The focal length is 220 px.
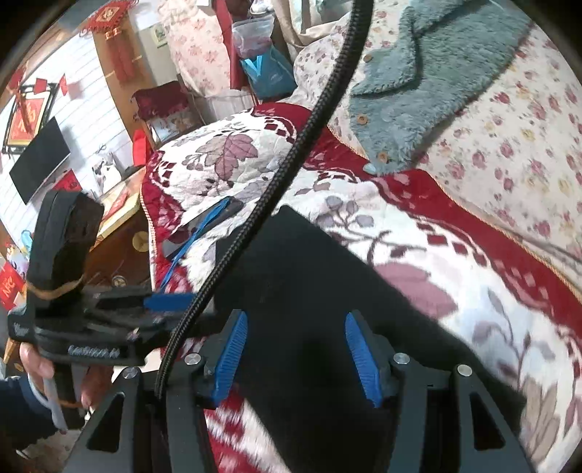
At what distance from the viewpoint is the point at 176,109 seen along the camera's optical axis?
103.4 cm

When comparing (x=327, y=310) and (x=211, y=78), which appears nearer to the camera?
(x=327, y=310)

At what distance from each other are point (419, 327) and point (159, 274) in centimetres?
36.6

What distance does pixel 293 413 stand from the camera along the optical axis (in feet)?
0.438

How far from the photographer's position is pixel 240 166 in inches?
18.54

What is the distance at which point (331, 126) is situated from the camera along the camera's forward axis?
53.9cm

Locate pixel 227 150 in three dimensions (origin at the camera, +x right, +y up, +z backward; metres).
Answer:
(-0.151, 0.250, -0.463)

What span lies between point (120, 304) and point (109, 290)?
1.7cm

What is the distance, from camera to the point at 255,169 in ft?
1.596

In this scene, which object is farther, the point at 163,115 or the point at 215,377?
the point at 163,115

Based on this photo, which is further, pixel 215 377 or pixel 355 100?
pixel 355 100

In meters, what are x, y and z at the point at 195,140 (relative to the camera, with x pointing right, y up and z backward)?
(-0.270, 0.325, -0.518)

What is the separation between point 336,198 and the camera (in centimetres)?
28.4

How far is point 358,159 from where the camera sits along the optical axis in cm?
46.2

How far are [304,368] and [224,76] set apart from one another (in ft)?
5.106

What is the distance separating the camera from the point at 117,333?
84 millimetres

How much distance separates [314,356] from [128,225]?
0.743m

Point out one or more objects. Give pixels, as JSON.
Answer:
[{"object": "black braided cable", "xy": [291, 164]}]
